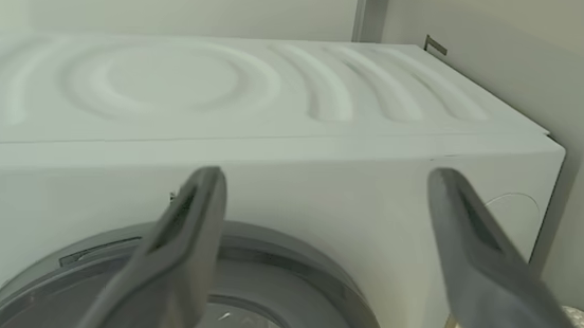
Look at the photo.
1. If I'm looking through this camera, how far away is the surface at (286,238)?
20.6 inches
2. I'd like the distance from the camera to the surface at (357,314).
21.9 inches
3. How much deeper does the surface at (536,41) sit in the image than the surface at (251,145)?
6.1 inches
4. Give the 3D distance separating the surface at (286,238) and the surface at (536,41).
17.1 inches
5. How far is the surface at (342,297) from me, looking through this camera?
21.2 inches
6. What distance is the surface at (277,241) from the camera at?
20.2 inches
